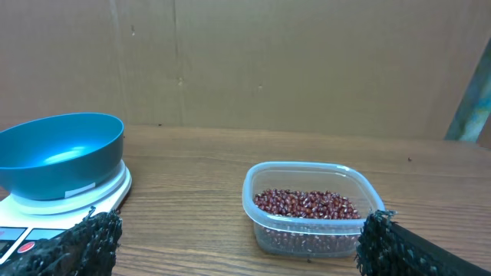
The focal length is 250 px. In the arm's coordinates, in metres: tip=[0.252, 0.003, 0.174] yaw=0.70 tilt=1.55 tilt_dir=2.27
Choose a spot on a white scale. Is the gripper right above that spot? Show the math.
White scale: pixel (34, 219)
Going straight down, the gripper lands: below the image
Offset right in the image ≈ -0.254 m
Offset up in the image ≈ 0.160 m
Image right, in the arm's axes = (cos(yaw), sin(yaw)) = (cos(0.70), sin(0.70)) = (0.765, 0.644)
Image up, in the arm's axes = (-sin(yaw), cos(yaw)) = (-0.644, 0.765)
Move = offset right × image right + offset up × image up = -0.254 × (0.765, 0.644) + 0.160 × (-0.644, 0.765) = (-0.297, -0.041) m
New position = tip + move = (0.252, 0.003) + (-0.297, -0.041) = (-0.045, -0.038) m
Length of the move = √((-0.297)² + (-0.041)²) = 0.300 m
Lined up (within 0.02 m)? 0.300 ≥ 0.02, so no
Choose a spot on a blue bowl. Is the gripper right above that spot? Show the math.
Blue bowl: pixel (62, 149)
Going straight down, the gripper lands: below the image
Offset right in the image ≈ -0.291 m
Offset up in the image ≈ 0.283 m
Image right, in the arm's axes = (cos(yaw), sin(yaw)) = (cos(0.70), sin(0.70)) = (0.765, 0.644)
Image up, in the arm's axes = (-sin(yaw), cos(yaw)) = (-0.644, 0.765)
Move = offset right × image right + offset up × image up = -0.291 × (0.765, 0.644) + 0.283 × (-0.644, 0.765) = (-0.405, 0.029) m
New position = tip + move = (0.252, 0.003) + (-0.405, 0.029) = (-0.153, 0.032) m
Length of the move = √((-0.405)² + 0.029²) = 0.406 m
Lined up (within 0.02 m)? 0.406 ≥ 0.02, so no
